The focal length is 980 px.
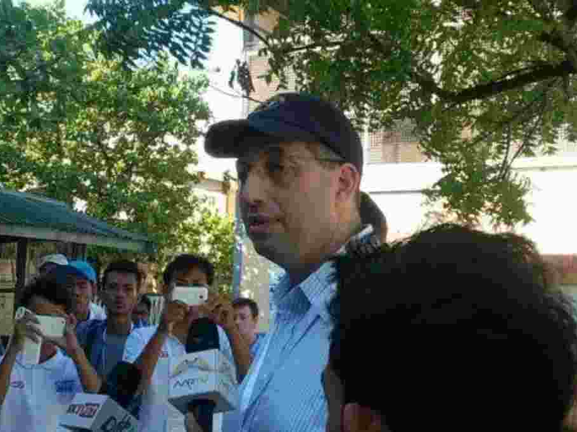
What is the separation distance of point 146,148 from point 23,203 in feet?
21.3

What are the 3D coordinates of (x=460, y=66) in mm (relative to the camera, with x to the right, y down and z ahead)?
(1324, -1149, 7493)

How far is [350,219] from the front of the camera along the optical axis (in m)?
2.38

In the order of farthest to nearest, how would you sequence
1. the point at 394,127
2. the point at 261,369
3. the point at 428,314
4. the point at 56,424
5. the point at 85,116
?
1. the point at 85,116
2. the point at 394,127
3. the point at 56,424
4. the point at 261,369
5. the point at 428,314

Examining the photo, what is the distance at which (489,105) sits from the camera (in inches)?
334

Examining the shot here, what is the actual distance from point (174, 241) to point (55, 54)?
11672 mm

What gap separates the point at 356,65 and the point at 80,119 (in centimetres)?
1120

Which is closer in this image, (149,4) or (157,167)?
(149,4)

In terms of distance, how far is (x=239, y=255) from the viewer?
1659cm

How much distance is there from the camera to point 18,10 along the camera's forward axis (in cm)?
633

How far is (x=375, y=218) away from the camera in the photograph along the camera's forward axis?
97.1 inches

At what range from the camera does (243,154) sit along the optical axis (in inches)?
94.9

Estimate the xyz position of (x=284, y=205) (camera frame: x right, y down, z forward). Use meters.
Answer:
(-0.01, -0.02, 2.30)

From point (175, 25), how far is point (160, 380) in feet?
8.18

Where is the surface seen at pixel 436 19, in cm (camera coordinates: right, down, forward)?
(105, -138, 688)

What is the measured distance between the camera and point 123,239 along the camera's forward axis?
38.8 ft

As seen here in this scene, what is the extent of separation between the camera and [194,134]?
17.9m

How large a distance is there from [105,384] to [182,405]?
115cm

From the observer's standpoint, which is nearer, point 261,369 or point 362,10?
point 261,369

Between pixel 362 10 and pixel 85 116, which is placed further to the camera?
pixel 85 116

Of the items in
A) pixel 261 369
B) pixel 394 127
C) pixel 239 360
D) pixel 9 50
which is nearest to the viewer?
pixel 261 369

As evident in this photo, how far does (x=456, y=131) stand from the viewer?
8289 millimetres

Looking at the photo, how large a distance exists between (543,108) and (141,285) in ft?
13.1
